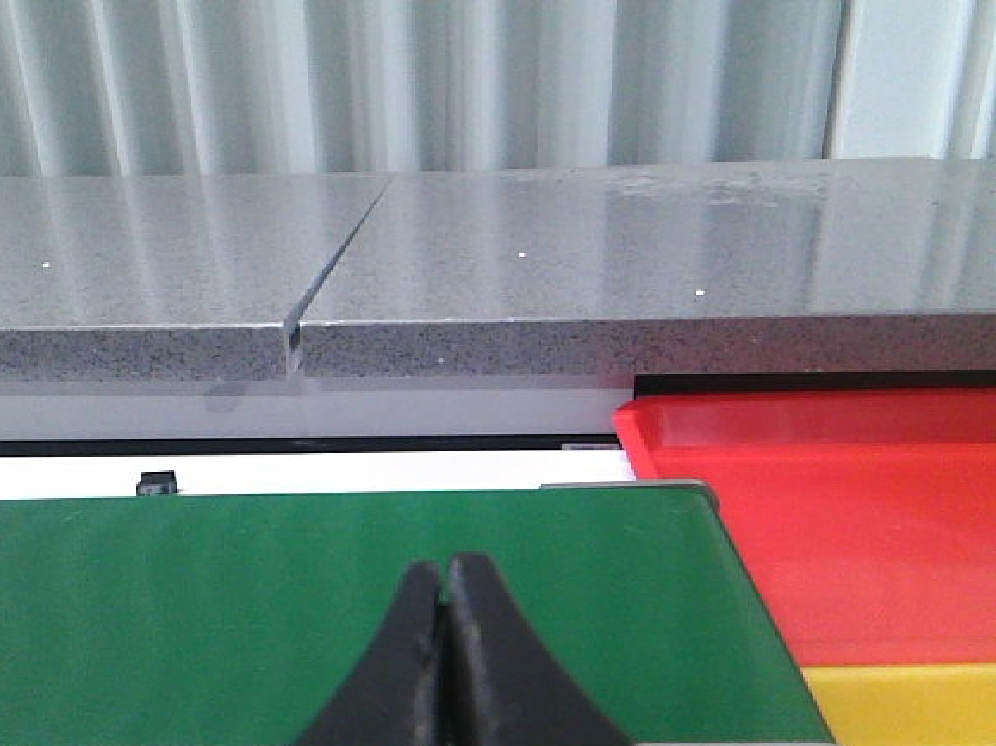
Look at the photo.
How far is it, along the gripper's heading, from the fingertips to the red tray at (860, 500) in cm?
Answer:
32.5 cm.
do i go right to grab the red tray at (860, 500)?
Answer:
Yes.
